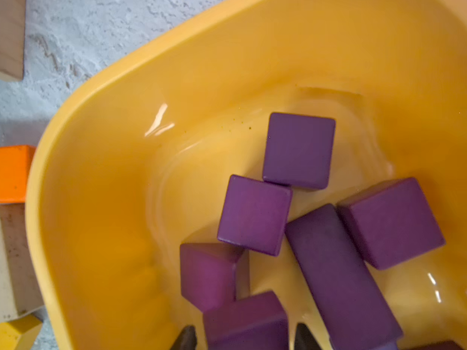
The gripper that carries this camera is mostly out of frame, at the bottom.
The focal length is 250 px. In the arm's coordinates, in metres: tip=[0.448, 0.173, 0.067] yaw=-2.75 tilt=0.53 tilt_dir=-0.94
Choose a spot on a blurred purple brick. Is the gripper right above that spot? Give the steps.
Blurred purple brick: at (246, 348)
Going straight down, the gripper lands at: (242, 339)
Offset right in the picture ~ 0.003 m
Offset up in the picture ~ 0.002 m
Picture right, in the arm's axes = (cos(yaw), sin(yaw)) = (cos(-2.75), sin(-2.75)) = (-0.924, -0.382)
Picture up, in the arm's axes = (-sin(yaw), cos(yaw)) = (0.382, -0.924)
Move = offset right * picture right + offset up * picture up = 0.003 * (-0.924, -0.382) + 0.002 * (0.382, -0.924) = (-0.002, -0.003) m
Target = tip + move = (0.448, 0.173) + (-0.002, -0.003) = (0.446, 0.170) m
Length of the move = sqrt((-0.002)**2 + (-0.003)**2) = 0.004 m
Lined up (within 0.02 m)? 0.004 < 0.02, so yes
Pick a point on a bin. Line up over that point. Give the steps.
Bin: at (99, 192)
Going straight down, the gripper lands at: (242, 339)
Offset right in the picture ~ -0.068 m
Offset up in the picture ~ 0.053 m
Picture right, in the arm's axes = (cos(yaw), sin(yaw)) = (cos(-2.75), sin(-2.75)) = (-0.924, -0.382)
Picture up, in the arm's axes = (-sin(yaw), cos(yaw)) = (0.382, -0.924)
Move = offset right * picture right + offset up * picture up = -0.068 * (-0.924, -0.382) + 0.053 * (0.382, -0.924) = (0.083, -0.023) m
Target = tip + move = (0.448, 0.173) + (0.083, -0.023) = (0.531, 0.150) m
Length of the move = sqrt(0.083**2 + (-0.023)**2) = 0.086 m
Lined up before the move (within 0.02 m)? 0.086 >= 0.02, so no
